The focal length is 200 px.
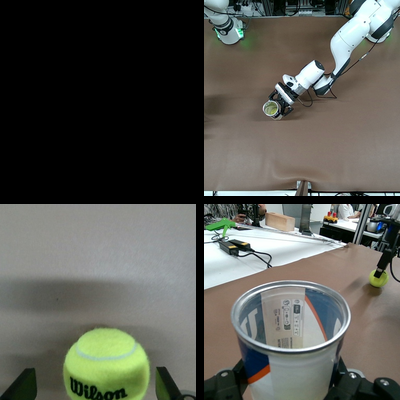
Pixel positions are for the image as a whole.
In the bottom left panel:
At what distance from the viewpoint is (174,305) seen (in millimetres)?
190

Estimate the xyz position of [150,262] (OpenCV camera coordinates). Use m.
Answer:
(0.049, -0.037, 0.188)

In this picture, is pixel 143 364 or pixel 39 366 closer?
pixel 143 364

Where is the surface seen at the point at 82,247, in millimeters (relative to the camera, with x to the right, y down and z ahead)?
(-14, -50, 189)

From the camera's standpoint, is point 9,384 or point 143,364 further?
point 9,384

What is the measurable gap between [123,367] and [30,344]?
10.0cm

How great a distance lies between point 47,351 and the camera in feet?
0.647

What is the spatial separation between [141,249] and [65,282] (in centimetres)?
7.7

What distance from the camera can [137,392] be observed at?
5.56 inches

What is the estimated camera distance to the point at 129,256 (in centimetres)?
18.8

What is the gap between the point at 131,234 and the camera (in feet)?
0.611

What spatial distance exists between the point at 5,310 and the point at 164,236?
165mm

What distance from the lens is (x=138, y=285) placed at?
190 mm

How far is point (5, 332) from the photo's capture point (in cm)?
19.6

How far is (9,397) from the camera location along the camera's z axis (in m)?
0.118

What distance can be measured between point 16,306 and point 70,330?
2.17 inches
